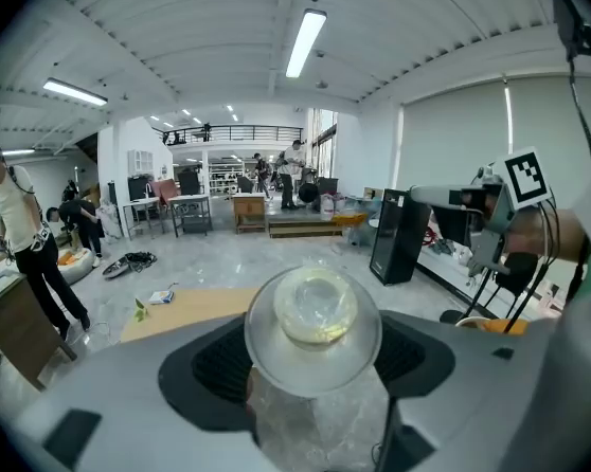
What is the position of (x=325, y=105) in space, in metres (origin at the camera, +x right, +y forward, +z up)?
(0.569, 2.661, 2.686)

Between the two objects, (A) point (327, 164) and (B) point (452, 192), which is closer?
(B) point (452, 192)

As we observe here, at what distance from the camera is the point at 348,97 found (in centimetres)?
254.5

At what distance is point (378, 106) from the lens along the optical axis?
224.1 cm

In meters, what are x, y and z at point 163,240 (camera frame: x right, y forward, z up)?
(-2.587, 2.676, -0.101)

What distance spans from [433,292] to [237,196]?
10.988ft

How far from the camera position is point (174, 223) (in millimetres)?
2777

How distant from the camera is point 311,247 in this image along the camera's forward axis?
8.591 ft

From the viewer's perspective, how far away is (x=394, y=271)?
1558 millimetres

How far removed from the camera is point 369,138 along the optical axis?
274.0cm

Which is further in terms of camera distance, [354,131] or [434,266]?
[354,131]

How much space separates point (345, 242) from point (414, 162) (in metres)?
1.805

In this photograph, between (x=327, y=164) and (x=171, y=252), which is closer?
(x=171, y=252)

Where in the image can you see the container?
(314,324)

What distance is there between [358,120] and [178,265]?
4383mm

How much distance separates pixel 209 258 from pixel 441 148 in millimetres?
3592

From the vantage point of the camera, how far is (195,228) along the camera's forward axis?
10.268ft

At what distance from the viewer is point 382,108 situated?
7.091ft
